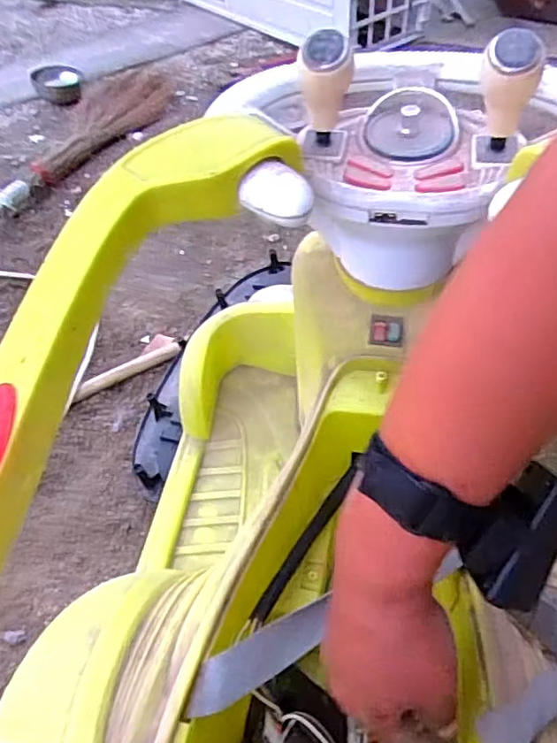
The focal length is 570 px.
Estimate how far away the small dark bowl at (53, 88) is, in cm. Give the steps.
Edge pixels: (31, 82), (82, 82)
Physical size ≈ 12.8 cm
Apparent size = 82 - 31 = 51 px
Depth = focal length × physical size / apparent size = 570 × 12.8 / 51 = 143.1 cm
